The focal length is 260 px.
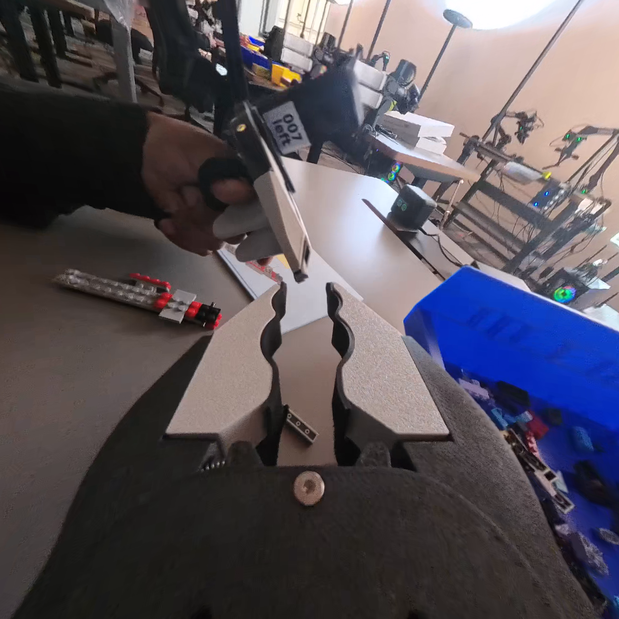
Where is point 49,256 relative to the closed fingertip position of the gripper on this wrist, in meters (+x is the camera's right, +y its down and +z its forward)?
(-0.213, -0.029, 0.061)

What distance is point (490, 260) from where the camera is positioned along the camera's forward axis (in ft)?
10.269

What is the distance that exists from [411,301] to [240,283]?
8.89 inches

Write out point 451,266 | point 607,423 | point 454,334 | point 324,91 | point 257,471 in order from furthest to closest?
point 451,266 → point 607,423 → point 454,334 → point 324,91 → point 257,471

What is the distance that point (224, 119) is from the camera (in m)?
2.069

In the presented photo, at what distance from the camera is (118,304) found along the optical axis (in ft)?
0.671

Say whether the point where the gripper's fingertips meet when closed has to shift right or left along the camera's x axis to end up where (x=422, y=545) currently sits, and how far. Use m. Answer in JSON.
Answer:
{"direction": "right", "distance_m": 0.020}

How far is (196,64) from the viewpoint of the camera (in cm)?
209.8

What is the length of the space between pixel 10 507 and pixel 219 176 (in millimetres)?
201

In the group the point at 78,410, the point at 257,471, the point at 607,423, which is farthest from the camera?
the point at 607,423

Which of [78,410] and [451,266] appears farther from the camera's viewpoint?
[451,266]

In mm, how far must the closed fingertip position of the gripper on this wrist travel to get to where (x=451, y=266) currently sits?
426

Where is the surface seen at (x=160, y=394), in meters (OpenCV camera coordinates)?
(-0.041, 0.024, 0.072)

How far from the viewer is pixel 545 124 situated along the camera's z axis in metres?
2.764

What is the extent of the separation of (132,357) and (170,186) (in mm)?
137

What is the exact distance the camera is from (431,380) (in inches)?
3.11

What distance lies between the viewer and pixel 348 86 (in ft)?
0.657

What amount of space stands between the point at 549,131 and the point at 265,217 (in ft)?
13.346

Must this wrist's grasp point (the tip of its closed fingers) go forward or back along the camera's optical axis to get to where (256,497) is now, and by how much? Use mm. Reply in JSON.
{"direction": "back", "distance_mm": 104}

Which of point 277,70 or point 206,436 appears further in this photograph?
point 277,70

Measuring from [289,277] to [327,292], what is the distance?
6.34 inches

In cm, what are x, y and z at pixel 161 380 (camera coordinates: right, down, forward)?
(-4.3, 2.1, 7.6)

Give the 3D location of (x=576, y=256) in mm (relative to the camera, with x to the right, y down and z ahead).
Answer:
(2797, -559, 2722)

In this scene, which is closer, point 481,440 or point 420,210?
point 481,440

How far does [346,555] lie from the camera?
0.139 feet

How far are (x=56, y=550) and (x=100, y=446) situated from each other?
0.125 meters

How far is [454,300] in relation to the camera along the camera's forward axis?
244 mm
